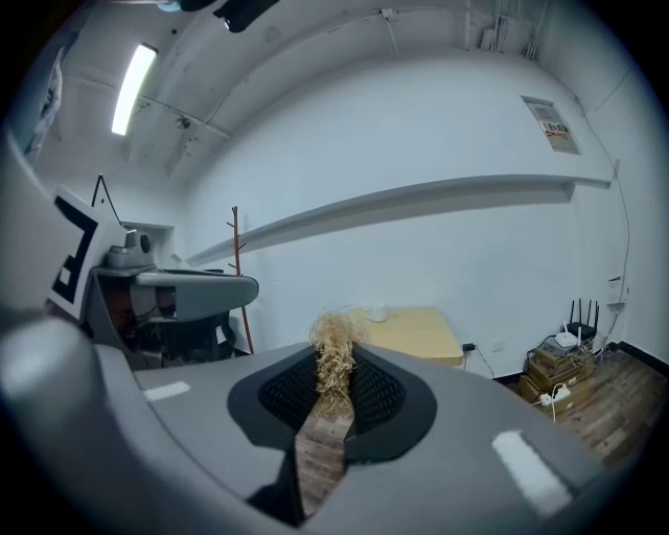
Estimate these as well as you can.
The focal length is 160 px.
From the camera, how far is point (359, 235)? The camera is 1.086 meters from point (359, 235).
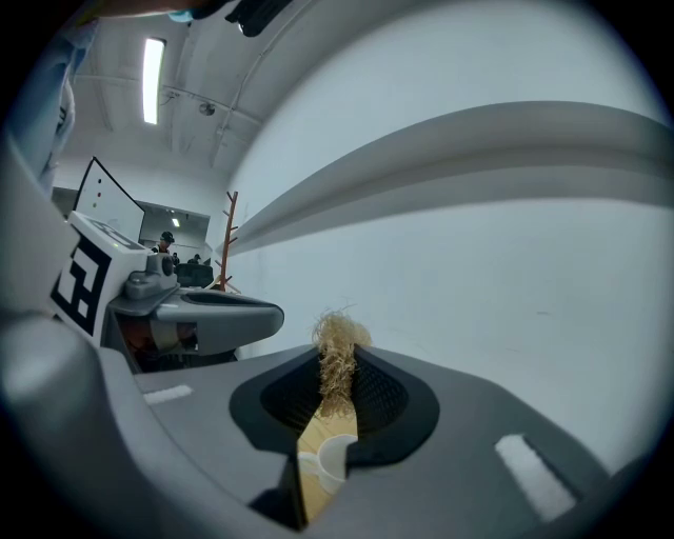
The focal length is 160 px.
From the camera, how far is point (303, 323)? The camera is 0.696 meters from point (303, 323).
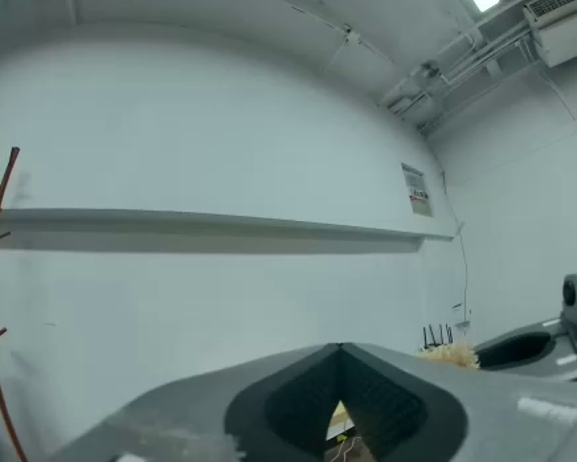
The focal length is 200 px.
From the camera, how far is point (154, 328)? The camera is 0.821 meters from point (154, 328).
